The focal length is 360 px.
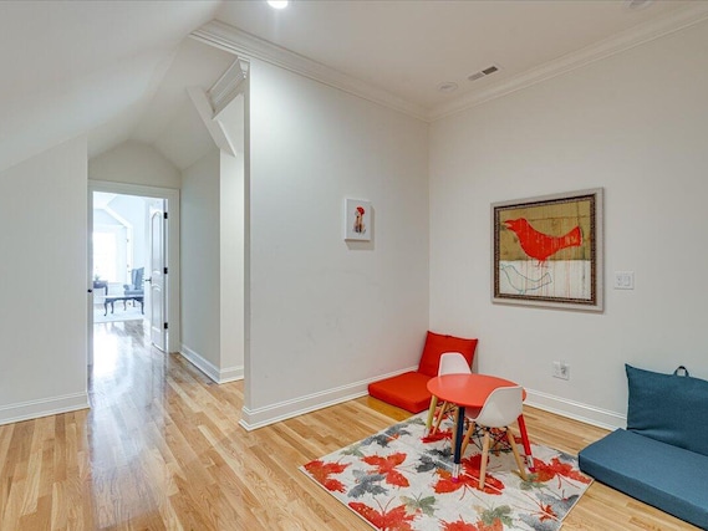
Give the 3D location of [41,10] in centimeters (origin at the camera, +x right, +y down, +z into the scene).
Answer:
(-106, -87, 127)

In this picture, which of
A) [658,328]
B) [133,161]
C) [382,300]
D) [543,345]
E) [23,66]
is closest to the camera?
[23,66]

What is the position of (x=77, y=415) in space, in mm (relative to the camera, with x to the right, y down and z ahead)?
(-2331, 1275, 3142)

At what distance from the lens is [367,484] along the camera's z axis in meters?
2.08

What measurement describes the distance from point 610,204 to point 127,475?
3.78 metres

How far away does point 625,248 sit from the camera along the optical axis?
2.63 meters

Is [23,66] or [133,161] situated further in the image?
[133,161]

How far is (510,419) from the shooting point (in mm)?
2033

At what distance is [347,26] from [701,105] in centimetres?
243

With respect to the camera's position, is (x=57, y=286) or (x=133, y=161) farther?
(x=133, y=161)

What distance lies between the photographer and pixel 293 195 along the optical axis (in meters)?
3.03

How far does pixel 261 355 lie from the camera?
2.88 metres

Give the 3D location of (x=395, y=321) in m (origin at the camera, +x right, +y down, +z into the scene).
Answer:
(0.44, 0.59, 3.79)

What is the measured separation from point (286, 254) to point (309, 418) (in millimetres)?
1372

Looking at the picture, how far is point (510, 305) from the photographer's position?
10.9ft

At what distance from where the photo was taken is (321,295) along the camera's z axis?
10.6 ft

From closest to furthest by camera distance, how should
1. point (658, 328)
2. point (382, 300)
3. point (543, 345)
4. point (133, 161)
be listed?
point (658, 328) → point (543, 345) → point (382, 300) → point (133, 161)

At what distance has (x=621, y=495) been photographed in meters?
1.93

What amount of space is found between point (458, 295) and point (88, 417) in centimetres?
352

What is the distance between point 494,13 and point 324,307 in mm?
2547

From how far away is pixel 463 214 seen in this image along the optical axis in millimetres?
3721

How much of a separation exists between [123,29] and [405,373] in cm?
349

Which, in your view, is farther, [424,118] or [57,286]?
[424,118]
